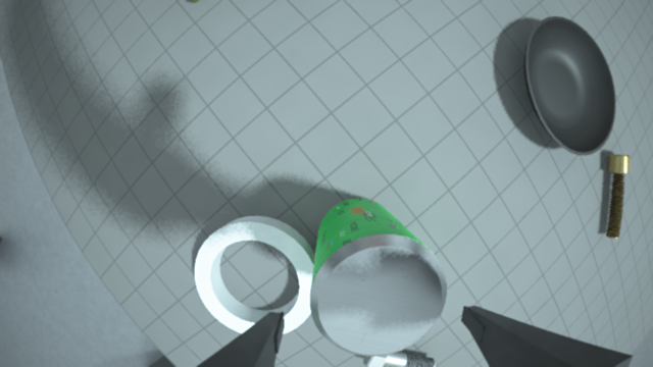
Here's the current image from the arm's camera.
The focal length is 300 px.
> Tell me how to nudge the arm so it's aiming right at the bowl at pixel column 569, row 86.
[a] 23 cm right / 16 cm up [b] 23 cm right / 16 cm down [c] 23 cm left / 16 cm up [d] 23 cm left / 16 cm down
a
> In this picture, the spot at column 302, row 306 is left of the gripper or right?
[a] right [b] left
b
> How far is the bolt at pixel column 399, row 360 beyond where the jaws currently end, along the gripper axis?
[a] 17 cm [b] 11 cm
b
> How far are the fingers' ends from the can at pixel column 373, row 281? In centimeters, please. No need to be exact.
2 cm
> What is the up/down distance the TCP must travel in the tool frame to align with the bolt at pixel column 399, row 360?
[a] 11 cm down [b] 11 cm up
a
